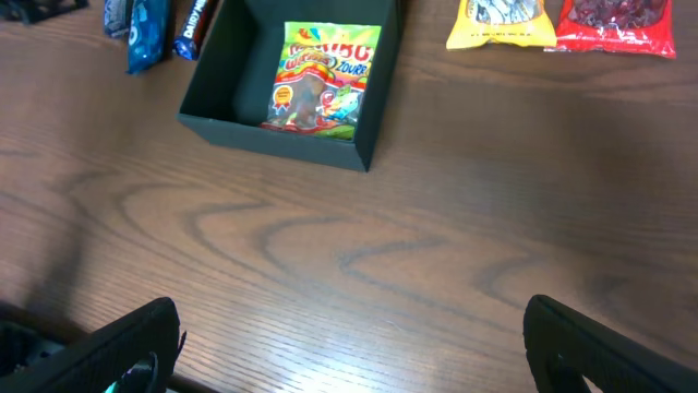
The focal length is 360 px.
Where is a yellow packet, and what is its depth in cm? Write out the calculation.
Pixel: (495, 21)
Endpoints: (455, 25), (551, 21)
Size in pixels = sqrt((551 - 455)^2 + (25 - 21)^2) = 96 px
Real size: about 9.9 cm
Depth = focal length * real size / size in pixels = 360 * 9.9 / 96 = 37.1 cm
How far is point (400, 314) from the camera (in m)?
0.346
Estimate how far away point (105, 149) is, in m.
0.477
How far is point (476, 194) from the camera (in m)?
0.364
